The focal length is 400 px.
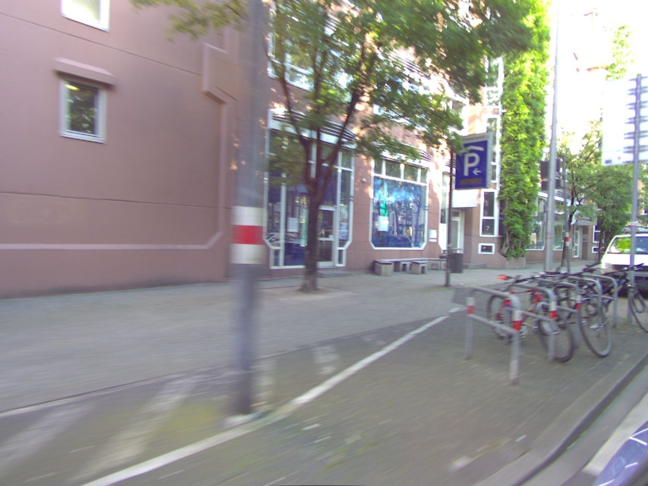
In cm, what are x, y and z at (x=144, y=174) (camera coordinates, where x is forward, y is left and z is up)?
(1004, 452, 165)

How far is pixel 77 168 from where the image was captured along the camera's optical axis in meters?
9.06

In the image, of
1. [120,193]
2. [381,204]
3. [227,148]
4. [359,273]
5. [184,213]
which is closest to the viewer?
[120,193]

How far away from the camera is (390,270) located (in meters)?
14.8

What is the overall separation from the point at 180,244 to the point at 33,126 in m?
4.06

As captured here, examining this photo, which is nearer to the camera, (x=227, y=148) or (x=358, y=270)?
(x=227, y=148)

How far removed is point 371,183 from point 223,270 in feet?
22.9

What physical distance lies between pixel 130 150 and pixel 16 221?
2.83 m

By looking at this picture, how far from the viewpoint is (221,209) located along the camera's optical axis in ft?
37.7

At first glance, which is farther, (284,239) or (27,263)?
(284,239)

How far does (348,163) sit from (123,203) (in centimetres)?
829

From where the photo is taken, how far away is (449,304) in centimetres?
896

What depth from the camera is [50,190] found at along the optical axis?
872cm

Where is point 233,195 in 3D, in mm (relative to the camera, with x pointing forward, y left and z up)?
(11686, 2620, 1338)

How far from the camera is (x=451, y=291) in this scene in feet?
35.7

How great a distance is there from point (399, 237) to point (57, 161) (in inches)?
499

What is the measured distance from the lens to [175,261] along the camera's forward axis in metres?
10.6

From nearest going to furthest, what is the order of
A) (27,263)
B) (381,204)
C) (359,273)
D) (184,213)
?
(27,263) → (184,213) → (359,273) → (381,204)

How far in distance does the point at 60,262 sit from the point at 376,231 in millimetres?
11084

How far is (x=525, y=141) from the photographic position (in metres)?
20.0

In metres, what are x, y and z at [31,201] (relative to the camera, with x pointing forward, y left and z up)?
(8.50, 6.24, 0.85)

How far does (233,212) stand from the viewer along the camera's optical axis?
1172 centimetres

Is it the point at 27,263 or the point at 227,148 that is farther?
the point at 227,148
